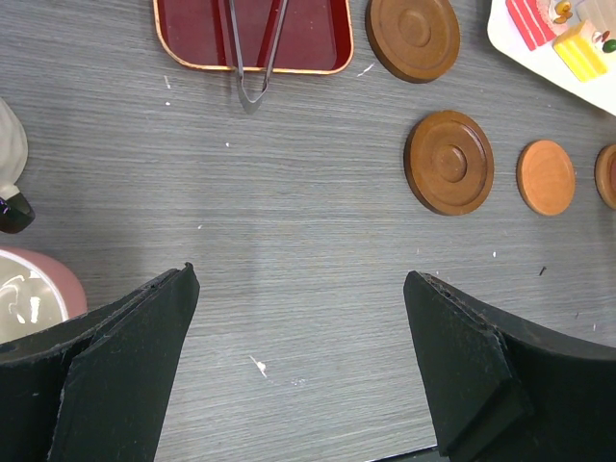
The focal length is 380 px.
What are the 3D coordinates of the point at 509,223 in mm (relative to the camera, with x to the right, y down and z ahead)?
(226, -11, 424)

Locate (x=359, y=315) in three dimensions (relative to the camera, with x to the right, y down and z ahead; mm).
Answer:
(47, 76, 350)

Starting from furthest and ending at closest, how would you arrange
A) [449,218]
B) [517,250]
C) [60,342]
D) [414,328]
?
[517,250] → [449,218] → [414,328] → [60,342]

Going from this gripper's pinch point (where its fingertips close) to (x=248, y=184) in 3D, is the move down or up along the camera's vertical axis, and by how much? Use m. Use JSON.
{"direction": "up", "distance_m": 0.059}

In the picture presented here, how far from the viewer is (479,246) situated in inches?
15.97

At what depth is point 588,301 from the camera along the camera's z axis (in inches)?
18.24

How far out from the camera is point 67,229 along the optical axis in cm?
27.0

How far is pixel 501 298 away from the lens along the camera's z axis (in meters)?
0.41

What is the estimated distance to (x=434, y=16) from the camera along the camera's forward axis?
1.280 feet

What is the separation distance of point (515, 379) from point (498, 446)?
2.0 centimetres

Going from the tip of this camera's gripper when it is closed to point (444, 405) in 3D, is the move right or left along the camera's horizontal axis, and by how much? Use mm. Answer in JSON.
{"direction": "right", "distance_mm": 42}

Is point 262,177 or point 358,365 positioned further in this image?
point 358,365

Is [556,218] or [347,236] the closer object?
[347,236]

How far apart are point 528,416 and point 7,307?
0.31 metres

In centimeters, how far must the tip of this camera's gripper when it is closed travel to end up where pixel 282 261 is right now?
17.8

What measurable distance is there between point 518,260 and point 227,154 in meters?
0.34

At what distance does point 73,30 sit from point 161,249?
0.576ft

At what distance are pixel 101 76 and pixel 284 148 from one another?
0.15 metres

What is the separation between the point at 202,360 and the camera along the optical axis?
0.30 metres

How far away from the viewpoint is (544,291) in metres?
0.44

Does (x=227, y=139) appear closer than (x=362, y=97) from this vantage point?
Yes

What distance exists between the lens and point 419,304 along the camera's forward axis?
0.13 m

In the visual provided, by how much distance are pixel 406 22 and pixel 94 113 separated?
305mm

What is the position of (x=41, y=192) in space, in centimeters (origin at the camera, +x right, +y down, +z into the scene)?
(-19.0, -2.9, 26.5)

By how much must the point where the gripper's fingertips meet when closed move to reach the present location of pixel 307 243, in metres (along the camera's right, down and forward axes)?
(0.002, -0.010, 0.186)

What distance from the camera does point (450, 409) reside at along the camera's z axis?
104mm

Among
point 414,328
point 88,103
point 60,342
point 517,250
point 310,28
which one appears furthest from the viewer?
point 517,250
